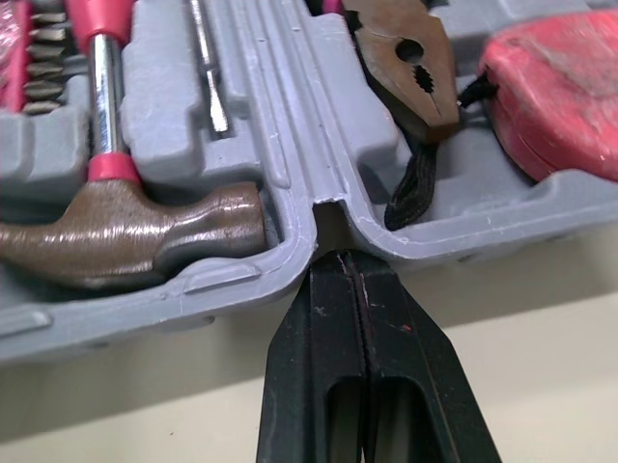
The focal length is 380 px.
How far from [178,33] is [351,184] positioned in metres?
0.07

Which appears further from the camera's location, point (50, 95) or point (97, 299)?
point (50, 95)

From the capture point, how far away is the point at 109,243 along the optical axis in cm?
8.5

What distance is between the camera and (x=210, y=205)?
8.8 centimetres

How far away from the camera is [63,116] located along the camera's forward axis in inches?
3.87

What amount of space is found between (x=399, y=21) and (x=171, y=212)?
0.09 metres

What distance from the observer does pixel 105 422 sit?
0.277 ft

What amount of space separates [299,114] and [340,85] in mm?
16

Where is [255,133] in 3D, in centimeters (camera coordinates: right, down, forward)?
(-1.4, -2.5, 9.8)

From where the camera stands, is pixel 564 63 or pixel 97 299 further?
pixel 564 63

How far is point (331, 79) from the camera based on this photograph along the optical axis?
0.11m

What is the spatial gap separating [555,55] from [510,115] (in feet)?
0.07

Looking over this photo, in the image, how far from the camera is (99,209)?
0.286 ft

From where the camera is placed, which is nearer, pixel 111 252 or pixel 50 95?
pixel 111 252

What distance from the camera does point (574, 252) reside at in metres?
0.10

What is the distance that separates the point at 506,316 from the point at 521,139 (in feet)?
0.15

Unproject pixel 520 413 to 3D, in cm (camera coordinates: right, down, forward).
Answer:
(4.9, 4.3, 8.7)

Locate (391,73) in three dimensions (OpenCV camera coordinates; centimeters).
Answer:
(2.3, -4.4, 10.7)

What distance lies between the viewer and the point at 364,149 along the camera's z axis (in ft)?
0.32

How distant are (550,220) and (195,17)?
0.12m

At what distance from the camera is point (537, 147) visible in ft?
0.32
